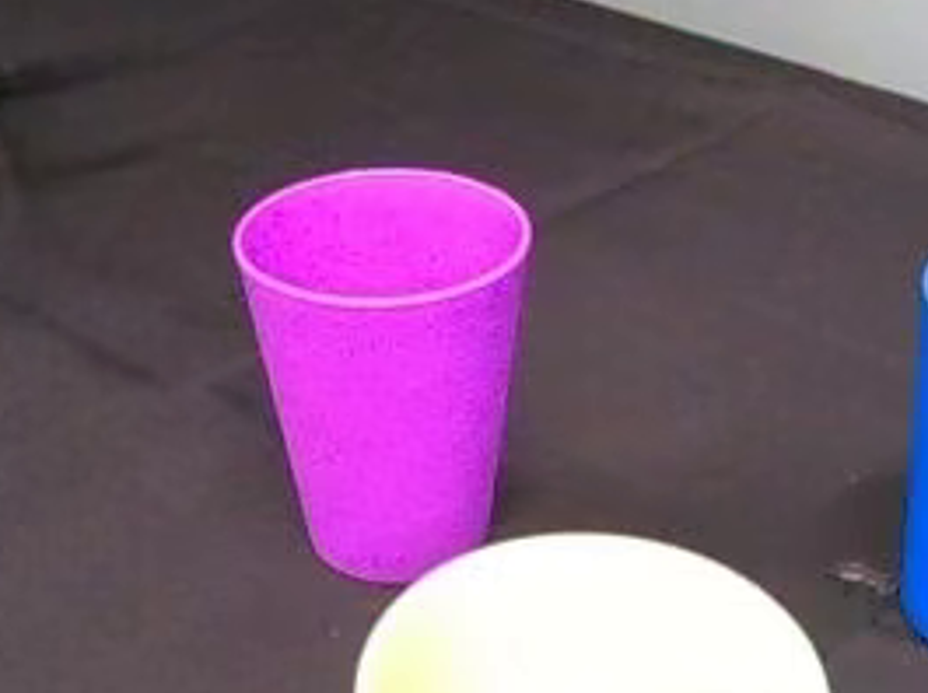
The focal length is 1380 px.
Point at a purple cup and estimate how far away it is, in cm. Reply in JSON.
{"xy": [386, 320], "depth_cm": 27.3}
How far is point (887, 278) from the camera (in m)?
0.446
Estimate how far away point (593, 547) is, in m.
0.209
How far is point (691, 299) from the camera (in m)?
0.437
